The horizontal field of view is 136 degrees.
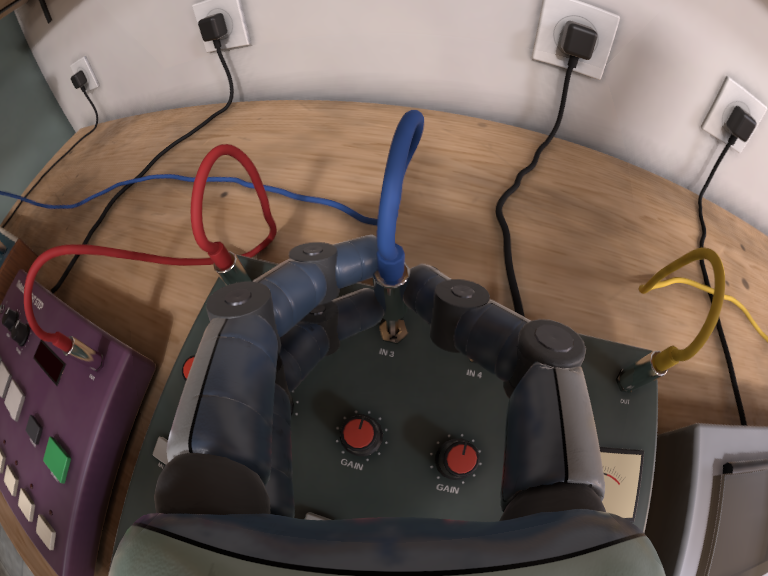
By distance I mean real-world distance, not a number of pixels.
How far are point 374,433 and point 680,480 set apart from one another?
0.189 meters

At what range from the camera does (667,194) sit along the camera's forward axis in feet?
0.928

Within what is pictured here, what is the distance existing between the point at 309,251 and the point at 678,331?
0.974 ft

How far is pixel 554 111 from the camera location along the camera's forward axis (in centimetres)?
31.5

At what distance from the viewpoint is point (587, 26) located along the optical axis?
200 millimetres

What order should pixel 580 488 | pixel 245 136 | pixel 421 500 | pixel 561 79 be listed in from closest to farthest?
pixel 580 488, pixel 421 500, pixel 561 79, pixel 245 136

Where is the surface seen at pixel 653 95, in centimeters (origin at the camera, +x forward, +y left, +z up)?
(23.6, -31.3, 22.4)

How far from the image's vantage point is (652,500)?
125mm

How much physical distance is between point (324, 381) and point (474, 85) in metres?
0.361

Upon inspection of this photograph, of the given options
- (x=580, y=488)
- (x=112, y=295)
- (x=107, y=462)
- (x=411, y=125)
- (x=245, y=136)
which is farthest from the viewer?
(x=245, y=136)

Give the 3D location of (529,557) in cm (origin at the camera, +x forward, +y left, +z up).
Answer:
(2.5, -1.6, -3.0)

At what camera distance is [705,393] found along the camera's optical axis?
16.5 centimetres

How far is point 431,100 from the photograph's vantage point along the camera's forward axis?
0.359 m

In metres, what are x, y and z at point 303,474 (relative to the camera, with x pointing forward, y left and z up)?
(0.127, 0.036, -0.084)

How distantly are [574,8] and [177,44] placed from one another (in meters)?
0.538

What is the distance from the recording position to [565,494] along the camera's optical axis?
0.138 ft

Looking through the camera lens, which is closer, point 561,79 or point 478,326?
point 478,326

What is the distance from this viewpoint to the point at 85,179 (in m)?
0.352

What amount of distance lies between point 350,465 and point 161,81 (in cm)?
64.2

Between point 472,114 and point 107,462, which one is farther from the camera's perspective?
point 472,114

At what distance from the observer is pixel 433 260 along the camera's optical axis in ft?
0.782

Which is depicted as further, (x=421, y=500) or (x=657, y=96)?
(x=657, y=96)

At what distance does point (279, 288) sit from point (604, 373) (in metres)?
0.166
